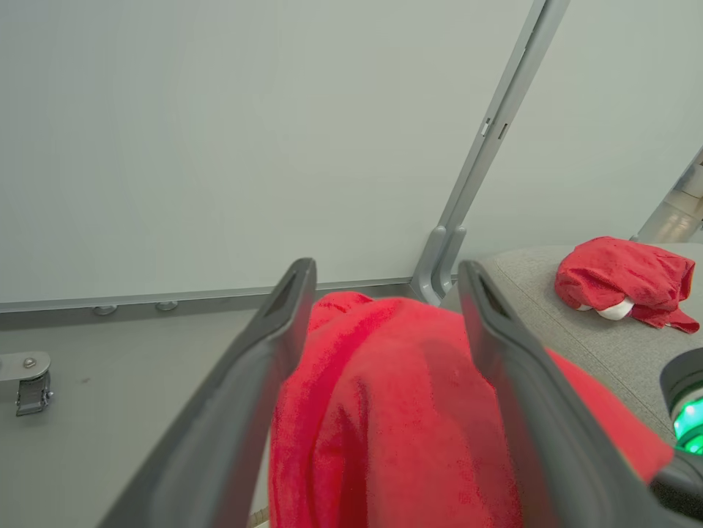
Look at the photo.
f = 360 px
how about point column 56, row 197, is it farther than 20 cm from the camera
yes

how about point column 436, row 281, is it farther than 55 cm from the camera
yes

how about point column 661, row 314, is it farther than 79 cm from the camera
no

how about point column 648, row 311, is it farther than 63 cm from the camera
no

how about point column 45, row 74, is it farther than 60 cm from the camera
no

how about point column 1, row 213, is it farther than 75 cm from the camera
no

